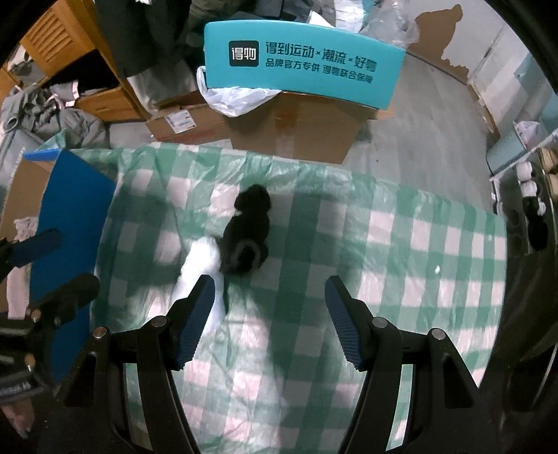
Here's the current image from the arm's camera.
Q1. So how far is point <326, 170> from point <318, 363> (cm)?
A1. It's about 21.3 cm.

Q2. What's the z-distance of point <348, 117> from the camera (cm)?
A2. It's 40.0 cm away.

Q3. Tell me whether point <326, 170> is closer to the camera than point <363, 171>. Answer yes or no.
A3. Yes

